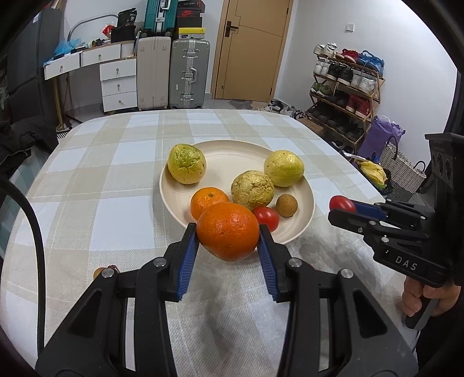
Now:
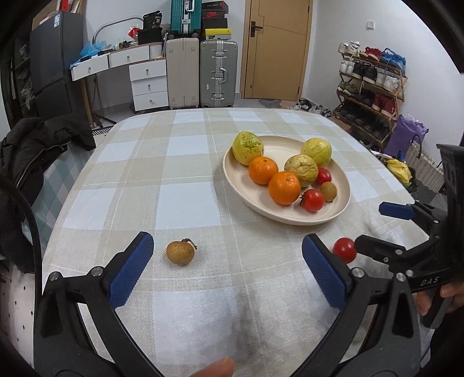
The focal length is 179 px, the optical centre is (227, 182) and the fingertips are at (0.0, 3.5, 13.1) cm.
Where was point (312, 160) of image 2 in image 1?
[266, 176]
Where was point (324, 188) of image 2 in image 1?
[283, 201]
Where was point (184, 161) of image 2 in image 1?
[127, 170]
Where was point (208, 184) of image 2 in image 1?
[147, 198]
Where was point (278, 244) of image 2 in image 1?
[220, 272]
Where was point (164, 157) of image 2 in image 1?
[108, 166]
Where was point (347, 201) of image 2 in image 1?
[311, 215]
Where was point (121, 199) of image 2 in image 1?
[63, 215]
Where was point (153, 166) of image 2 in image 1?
[96, 177]
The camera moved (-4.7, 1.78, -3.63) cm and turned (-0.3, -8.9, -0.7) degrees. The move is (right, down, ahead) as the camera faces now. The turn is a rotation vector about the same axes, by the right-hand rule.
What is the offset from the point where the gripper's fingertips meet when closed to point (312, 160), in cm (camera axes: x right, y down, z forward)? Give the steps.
Same point in image 1: (266, 176)
Lens distortion: too large to triangulate
Depth ≈ 27.2 cm
Right of the camera ≈ 14.1 cm
Down from the camera ≈ -3.6 cm
Offset = (right, down, depth) - fingertips = (14.1, -3.6, 27.2) - (0.0, 3.5, 13.1) = (14.1, -7.1, 14.1) cm
Would closing now pinch that exact spot? no
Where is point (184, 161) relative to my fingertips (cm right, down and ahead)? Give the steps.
Same point in image 1: (127, 170)
Lens distortion: too large to triangulate
Depth ≈ 34.2 cm
Right of the camera ≈ -8.5 cm
Down from the camera ≈ -4.1 cm
Offset = (right, down, depth) - fingertips = (-8.5, -4.1, 34.2) - (0.0, 3.5, 13.1) = (-8.5, -7.6, 21.1) cm
Would closing now pinch that exact spot? no
